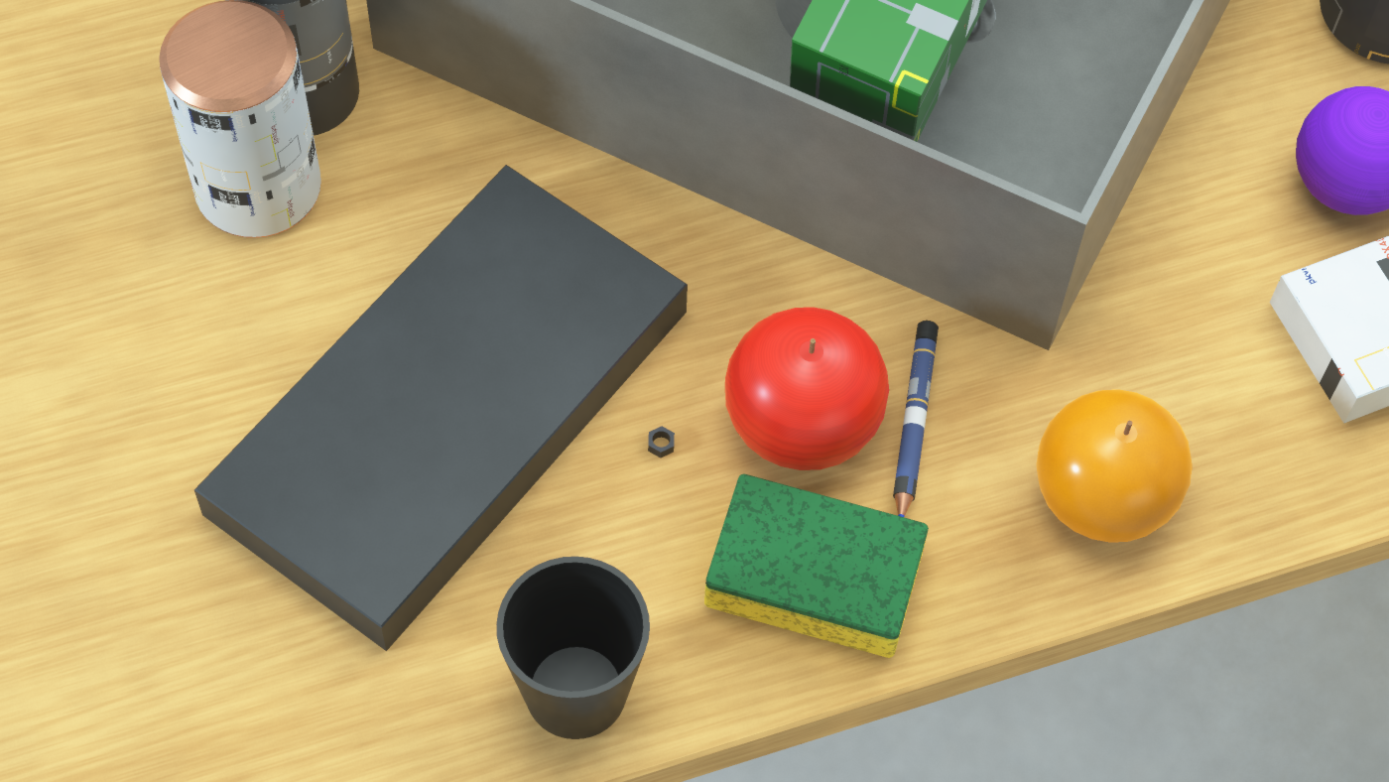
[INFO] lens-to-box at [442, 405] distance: 1.2m
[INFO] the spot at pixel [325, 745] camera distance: 1.2m
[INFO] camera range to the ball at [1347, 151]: 1.3m
